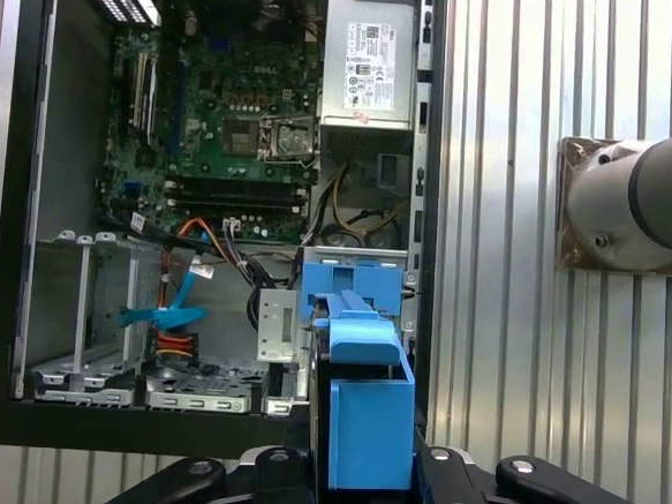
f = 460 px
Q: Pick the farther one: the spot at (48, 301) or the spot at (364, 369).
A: the spot at (48, 301)
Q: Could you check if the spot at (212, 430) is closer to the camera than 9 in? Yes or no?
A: no
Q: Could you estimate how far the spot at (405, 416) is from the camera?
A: 4.4 in
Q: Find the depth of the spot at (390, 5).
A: 15.7 in
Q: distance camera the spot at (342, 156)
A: 19.3 in
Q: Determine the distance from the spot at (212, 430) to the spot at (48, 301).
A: 8.2 in
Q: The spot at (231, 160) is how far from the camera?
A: 20.8 in
